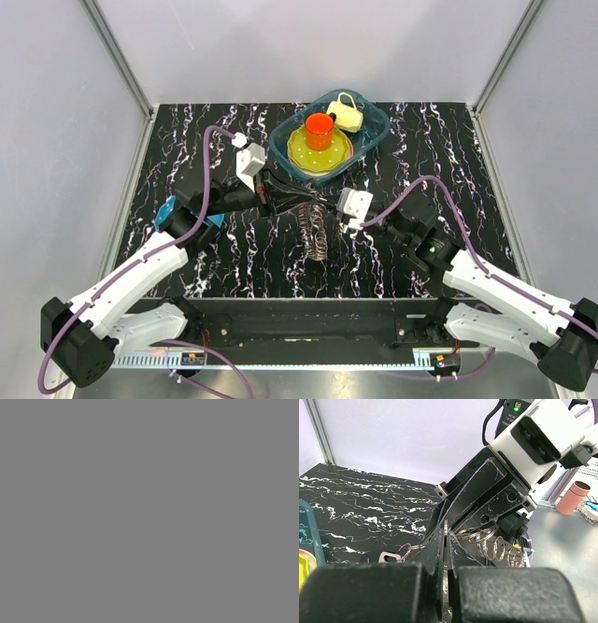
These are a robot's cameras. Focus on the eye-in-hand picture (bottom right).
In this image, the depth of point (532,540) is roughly 63.4 centimeters.
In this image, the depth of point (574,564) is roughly 58.2 centimeters.
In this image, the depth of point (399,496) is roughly 70.5 centimeters.
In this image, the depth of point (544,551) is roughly 60.4 centimeters.
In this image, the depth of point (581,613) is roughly 3.1 centimeters.
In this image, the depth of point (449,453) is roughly 73.7 centimeters.
